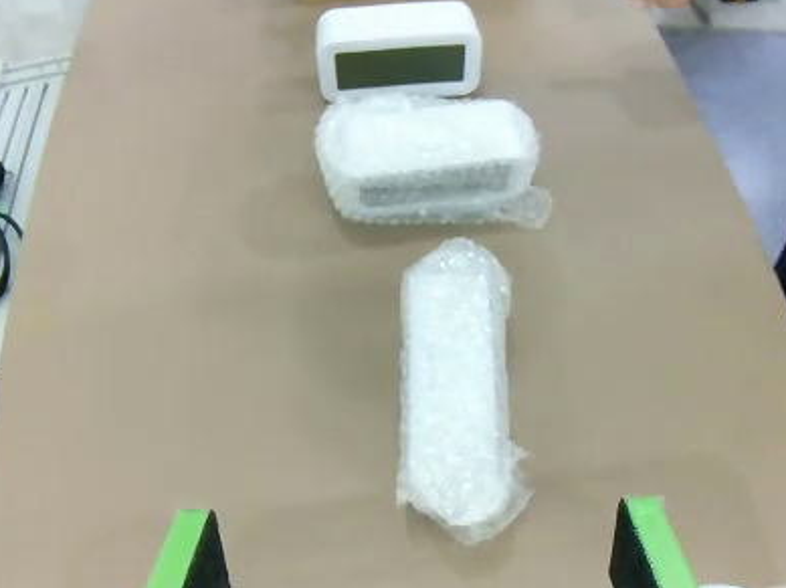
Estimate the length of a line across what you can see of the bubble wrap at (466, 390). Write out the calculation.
Actual size ≈ 5.8 cm
Edge pixels: (401, 390), (506, 390)
Apparent size = 506 − 401 = 105 px
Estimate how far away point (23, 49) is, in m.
1.842
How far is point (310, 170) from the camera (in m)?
0.584
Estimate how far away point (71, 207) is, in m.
0.572
